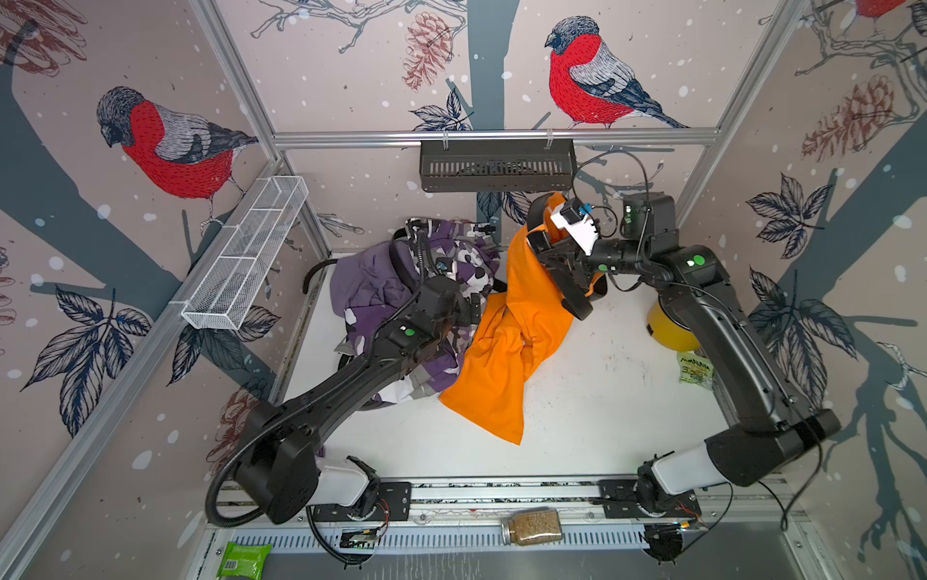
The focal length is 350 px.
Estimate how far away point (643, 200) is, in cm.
50.6
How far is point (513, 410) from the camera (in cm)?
84.8
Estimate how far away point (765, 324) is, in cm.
79.2
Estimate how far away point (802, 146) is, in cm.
69.0
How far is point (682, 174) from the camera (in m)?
1.059
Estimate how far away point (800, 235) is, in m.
0.691
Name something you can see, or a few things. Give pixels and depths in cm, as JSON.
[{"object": "black hanging wire basket", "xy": [446, 166], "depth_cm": 95.9}]
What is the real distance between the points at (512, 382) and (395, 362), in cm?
42.8
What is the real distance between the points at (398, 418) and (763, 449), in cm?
71.6
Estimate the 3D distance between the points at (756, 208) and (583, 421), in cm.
64.4
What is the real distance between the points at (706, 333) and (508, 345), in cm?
53.7
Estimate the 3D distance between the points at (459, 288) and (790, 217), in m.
0.691
